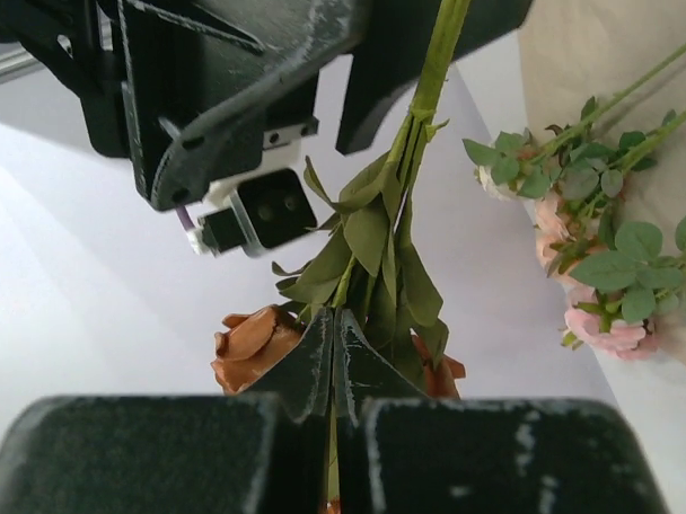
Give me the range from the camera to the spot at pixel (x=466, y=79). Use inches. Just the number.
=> 28.4
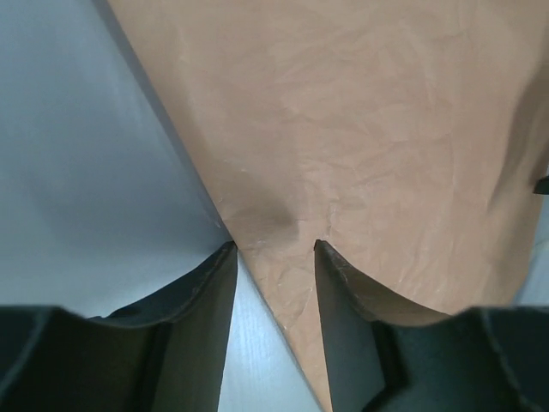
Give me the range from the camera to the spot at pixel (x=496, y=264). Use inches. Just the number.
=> 13.4
